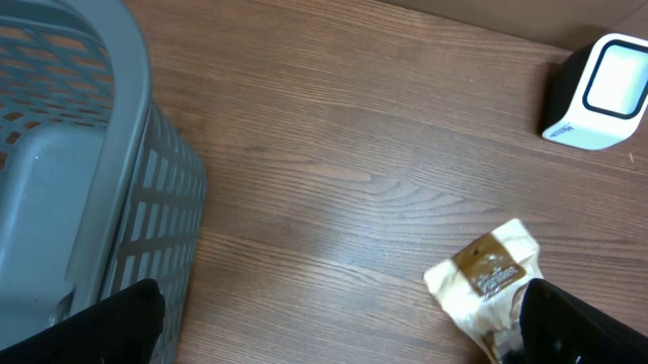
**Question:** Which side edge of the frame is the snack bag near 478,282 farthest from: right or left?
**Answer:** left

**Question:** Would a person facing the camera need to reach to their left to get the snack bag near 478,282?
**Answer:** yes

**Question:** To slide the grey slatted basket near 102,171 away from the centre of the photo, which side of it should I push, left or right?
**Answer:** right

